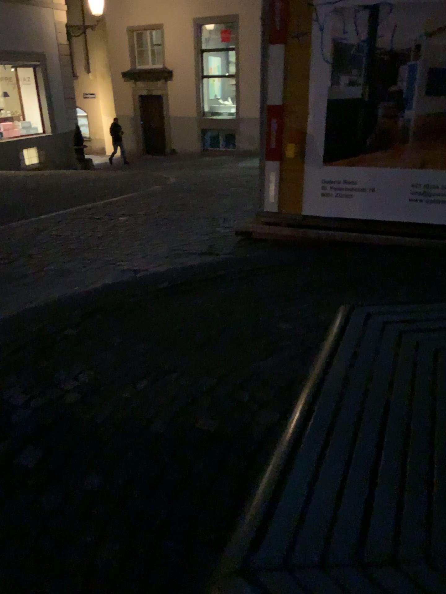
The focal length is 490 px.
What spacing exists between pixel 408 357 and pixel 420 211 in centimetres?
298

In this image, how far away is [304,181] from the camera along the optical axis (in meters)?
4.68

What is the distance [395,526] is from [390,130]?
388cm

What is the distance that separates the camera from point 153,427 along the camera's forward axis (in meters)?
2.05

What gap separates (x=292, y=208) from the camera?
489 cm

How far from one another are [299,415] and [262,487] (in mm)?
330

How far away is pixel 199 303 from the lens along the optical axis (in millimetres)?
3326

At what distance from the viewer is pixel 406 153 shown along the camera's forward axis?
4281 mm

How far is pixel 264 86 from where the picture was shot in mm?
4543

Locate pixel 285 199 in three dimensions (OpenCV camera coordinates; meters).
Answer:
(0.65, -0.93, 4.96)

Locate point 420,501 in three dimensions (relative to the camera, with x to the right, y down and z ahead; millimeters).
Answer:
(483, 514, 1187)

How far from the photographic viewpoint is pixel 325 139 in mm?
4504

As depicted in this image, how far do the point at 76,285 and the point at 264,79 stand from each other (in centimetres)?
255

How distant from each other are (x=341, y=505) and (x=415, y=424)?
0.39 metres

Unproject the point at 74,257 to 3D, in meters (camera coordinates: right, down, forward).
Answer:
(-1.43, -0.32, 4.72)

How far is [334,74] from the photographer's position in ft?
14.0

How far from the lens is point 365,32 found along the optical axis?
4.10 m
